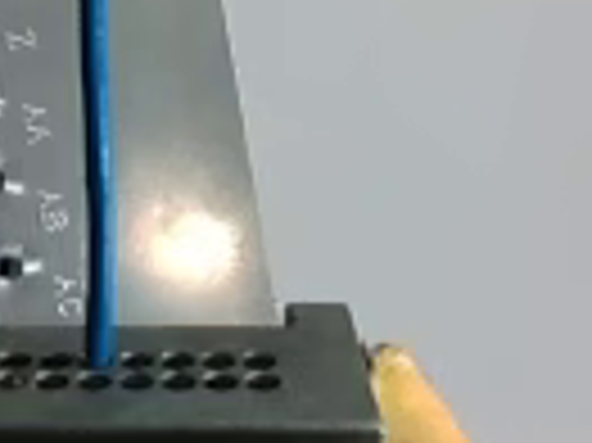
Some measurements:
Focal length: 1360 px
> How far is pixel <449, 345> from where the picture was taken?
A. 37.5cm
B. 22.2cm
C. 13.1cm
A
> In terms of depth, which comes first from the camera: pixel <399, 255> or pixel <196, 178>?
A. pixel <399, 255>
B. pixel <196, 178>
B
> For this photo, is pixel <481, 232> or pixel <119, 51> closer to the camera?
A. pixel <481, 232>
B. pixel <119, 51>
B
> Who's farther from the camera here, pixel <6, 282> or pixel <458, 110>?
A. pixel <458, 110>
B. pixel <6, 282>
A
